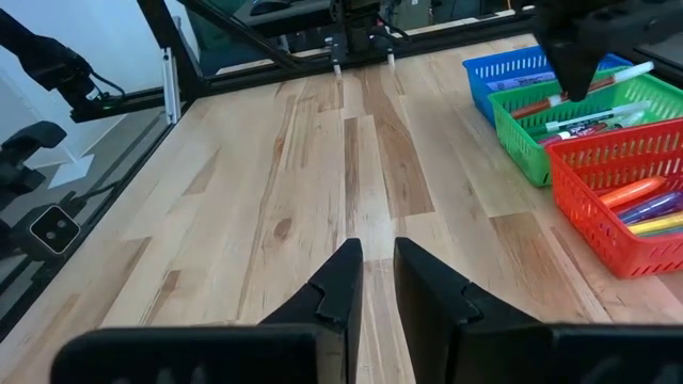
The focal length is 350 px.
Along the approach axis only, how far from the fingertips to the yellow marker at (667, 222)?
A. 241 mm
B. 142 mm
B. 142 mm

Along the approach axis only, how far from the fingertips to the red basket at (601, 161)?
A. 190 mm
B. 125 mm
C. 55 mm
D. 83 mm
A. 190 mm

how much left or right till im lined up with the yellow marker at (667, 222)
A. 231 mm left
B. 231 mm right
B. 231 mm right

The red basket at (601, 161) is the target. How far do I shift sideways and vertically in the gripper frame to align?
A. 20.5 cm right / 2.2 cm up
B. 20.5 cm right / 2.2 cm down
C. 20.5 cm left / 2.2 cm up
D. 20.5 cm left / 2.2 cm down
B. 20.5 cm right / 2.2 cm down

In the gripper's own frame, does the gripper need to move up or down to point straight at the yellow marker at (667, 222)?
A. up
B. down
B. down

